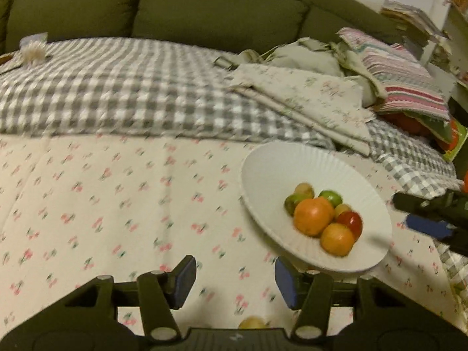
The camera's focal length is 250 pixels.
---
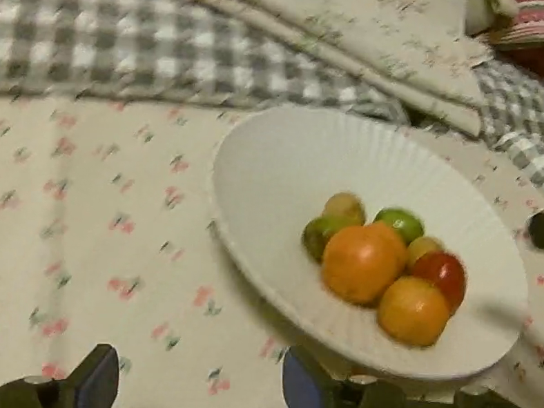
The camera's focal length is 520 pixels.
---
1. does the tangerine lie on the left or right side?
right
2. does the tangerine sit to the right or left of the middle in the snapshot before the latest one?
right
